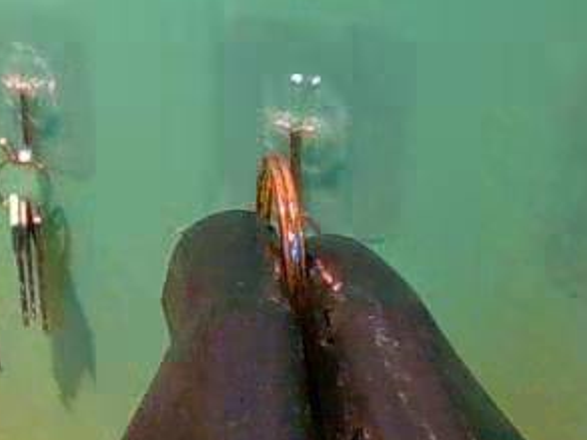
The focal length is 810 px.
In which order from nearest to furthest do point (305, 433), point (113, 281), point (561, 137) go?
point (305, 433) < point (561, 137) < point (113, 281)

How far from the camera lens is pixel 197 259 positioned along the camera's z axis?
8.7 centimetres

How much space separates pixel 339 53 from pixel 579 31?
58 millimetres

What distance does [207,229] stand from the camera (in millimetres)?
95

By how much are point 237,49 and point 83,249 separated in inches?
4.25

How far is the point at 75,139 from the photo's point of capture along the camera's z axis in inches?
10.72

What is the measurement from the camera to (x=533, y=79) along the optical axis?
0.607 ft

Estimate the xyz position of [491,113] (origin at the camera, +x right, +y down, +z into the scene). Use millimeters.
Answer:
(46, -25, 192)

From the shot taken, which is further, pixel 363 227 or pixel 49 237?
pixel 49 237

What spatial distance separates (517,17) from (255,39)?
0.232ft

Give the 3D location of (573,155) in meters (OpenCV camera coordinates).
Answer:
(0.062, -0.015, 0.187)

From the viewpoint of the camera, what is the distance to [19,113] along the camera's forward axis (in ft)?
0.929

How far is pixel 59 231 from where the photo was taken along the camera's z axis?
0.294 metres

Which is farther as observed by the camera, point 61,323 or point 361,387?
point 61,323

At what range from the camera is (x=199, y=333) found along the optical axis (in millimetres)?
71

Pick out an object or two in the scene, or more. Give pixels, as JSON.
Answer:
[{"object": "gold key ring", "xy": [281, 209]}]

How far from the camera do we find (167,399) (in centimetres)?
6.5
